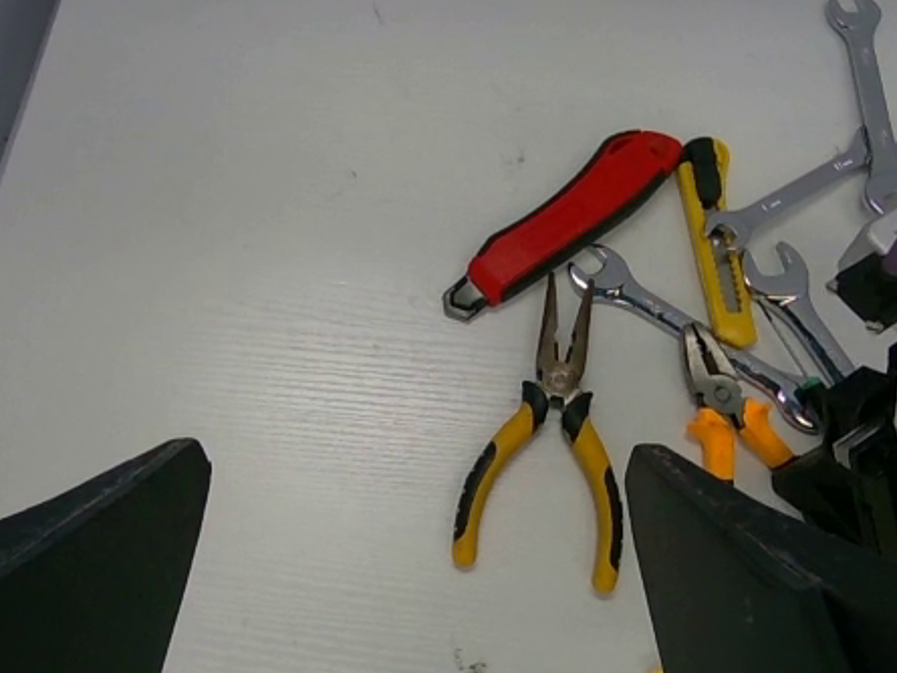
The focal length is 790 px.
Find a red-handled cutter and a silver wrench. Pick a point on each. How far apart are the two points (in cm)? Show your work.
Red-handled cutter: at (635, 160), depth: about 42.8 cm
Silver wrench: at (611, 285), depth: about 42.1 cm
Gap across the image: about 7.0 cm
Depth gap = 42.8 - 42.1 = 0.7 cm
Total distance = sqrt(gap across the image^2 + depth gap^2) = sqrt(7.0^2 + 0.7^2) = 7.0 cm
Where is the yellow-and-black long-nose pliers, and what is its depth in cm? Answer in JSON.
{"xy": [559, 375], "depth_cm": 39.9}
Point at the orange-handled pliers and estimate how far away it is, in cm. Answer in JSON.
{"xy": [724, 416], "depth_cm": 40.3}
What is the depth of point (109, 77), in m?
0.460
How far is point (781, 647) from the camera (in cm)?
8.4
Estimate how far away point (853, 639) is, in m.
0.070
